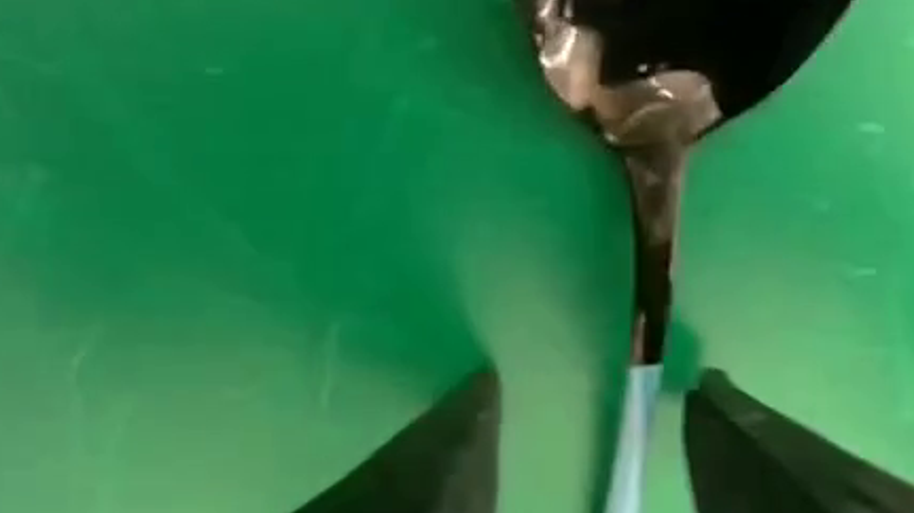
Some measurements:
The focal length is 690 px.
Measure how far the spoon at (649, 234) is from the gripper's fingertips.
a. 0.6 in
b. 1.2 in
b.
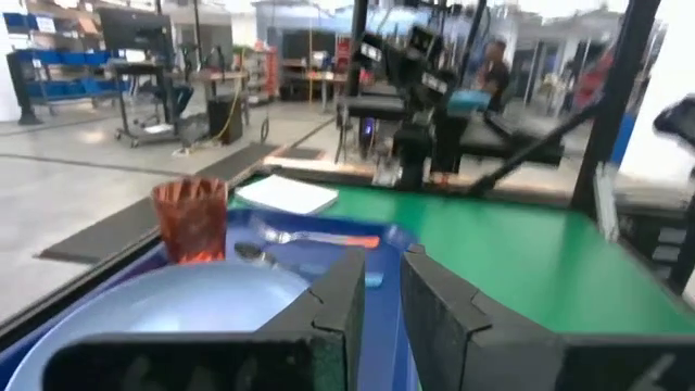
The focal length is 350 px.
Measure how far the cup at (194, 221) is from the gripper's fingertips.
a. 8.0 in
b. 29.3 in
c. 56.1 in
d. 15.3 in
d.
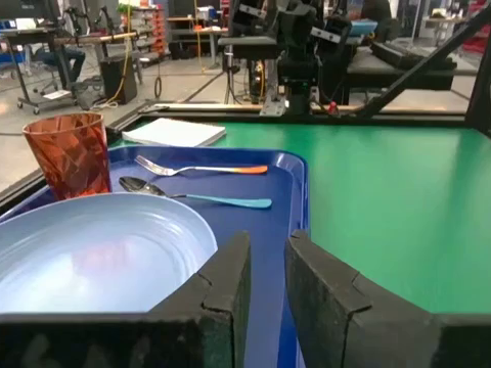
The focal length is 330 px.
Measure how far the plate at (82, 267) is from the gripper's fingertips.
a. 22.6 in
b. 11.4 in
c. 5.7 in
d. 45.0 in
b.
